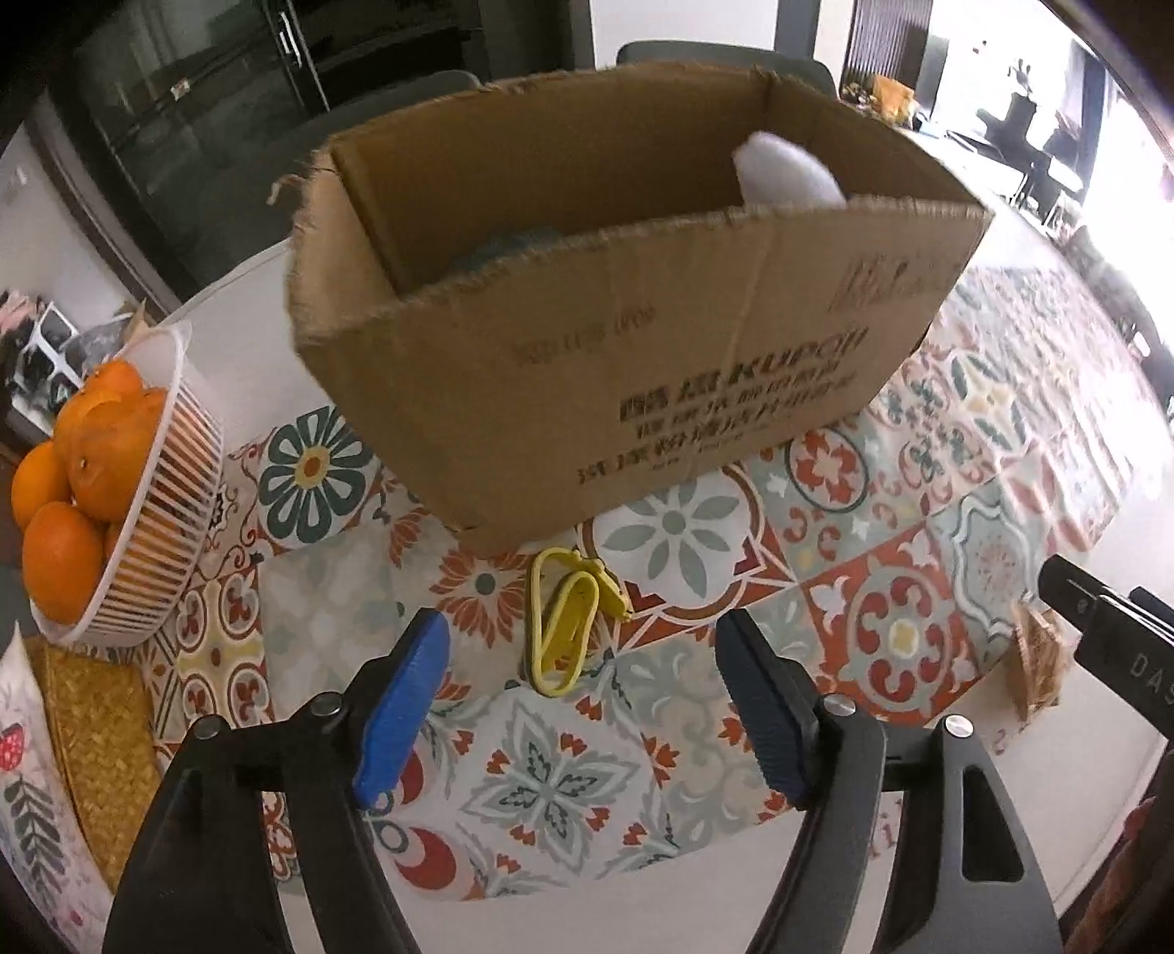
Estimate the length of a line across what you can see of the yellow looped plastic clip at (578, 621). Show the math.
Real size ≈ 5.1 cm
Endpoints: (578, 552), (578, 677)
Apparent size = 677 − 552 = 125 px
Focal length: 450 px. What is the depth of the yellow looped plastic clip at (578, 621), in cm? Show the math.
Distance from the camera = focal length × real size / apparent size = 450 × 5.1 / 125 = 18.4 cm
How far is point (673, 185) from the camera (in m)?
0.20
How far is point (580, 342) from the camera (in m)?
0.10
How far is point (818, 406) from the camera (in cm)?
18.9
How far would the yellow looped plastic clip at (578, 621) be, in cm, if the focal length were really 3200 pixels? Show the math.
Distance from the camera = focal length × real size / apparent size = 3200 × 5.1 / 125 = 130.6 cm
